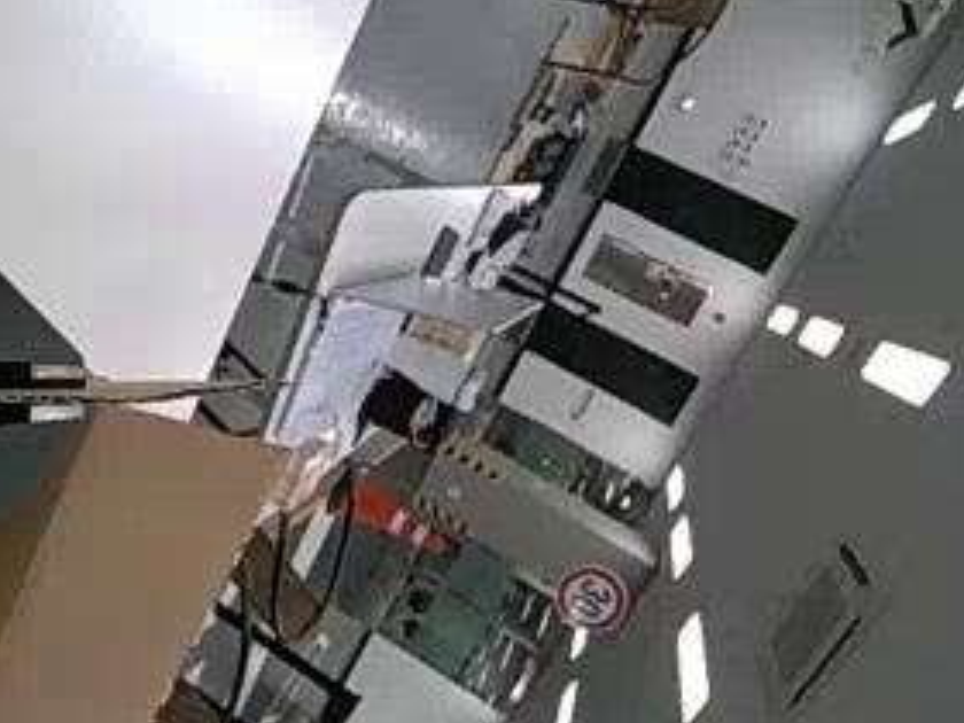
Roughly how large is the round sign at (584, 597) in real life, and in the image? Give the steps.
Physical size: about 45.6 cm
Opposite edges: (556, 597), (628, 597)
Size in pixels = 628 - 556 = 72 px
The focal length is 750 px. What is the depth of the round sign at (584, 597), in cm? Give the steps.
Distance from the camera = focal length * physical size / size in pixels = 750 * 45.6 / 72 = 475.0 cm
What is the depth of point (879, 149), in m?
8.577
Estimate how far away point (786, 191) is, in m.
9.108
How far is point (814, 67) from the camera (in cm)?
877.6
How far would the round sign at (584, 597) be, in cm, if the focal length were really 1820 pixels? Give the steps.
Distance from the camera = focal length * physical size / size in pixels = 1820 * 45.6 / 72 = 1152.7 cm
